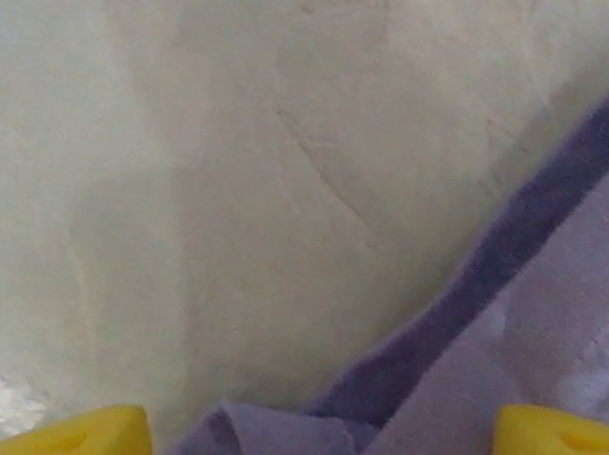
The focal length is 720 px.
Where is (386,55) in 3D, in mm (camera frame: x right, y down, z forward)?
(11, -24, 97)

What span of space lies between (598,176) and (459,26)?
0.028m

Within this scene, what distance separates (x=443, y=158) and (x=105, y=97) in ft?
0.156

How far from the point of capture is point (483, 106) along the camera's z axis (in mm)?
99

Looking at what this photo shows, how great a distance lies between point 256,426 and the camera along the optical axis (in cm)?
10.3

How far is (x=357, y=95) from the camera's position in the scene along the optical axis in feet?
0.321

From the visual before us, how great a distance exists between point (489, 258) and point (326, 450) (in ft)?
0.116

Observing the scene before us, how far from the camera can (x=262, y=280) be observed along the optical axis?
105mm

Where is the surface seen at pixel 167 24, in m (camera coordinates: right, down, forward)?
(-0.018, -0.027, 0.095)

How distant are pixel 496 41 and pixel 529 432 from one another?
5.1 centimetres

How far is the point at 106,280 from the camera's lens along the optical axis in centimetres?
10.4

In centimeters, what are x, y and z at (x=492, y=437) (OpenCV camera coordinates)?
(2.5, 2.7, 9.6)

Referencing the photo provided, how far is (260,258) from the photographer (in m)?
0.104

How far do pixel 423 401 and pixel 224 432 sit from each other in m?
0.030

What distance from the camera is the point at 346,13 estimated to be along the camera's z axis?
95 millimetres

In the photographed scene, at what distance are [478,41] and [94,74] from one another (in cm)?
5.2

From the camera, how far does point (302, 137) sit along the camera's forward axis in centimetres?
9.9

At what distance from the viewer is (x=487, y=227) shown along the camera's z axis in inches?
4.01
